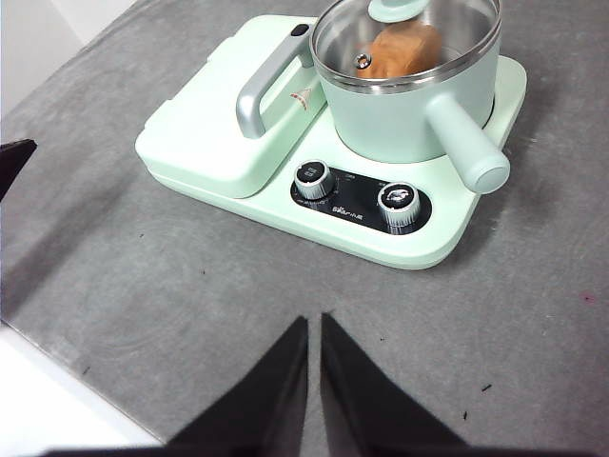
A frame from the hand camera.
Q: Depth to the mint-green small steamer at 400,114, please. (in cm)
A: 33.8 cm
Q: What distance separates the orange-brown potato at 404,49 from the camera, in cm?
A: 35.1 cm
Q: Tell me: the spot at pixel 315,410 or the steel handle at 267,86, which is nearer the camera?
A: the spot at pixel 315,410
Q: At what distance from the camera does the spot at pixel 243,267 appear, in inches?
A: 17.3 in
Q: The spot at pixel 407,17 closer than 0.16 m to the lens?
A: nope
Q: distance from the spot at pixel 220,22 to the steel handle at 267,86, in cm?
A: 44.4 cm
